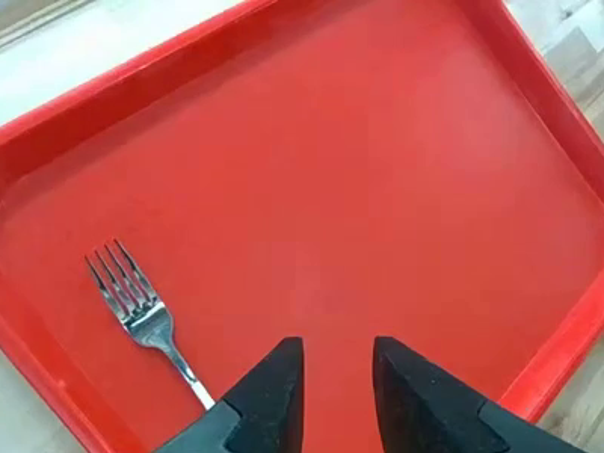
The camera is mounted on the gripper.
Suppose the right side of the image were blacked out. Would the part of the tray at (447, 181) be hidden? yes
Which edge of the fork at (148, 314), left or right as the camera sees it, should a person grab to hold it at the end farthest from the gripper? left
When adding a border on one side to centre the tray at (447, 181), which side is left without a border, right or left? left
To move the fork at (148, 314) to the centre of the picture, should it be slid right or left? right
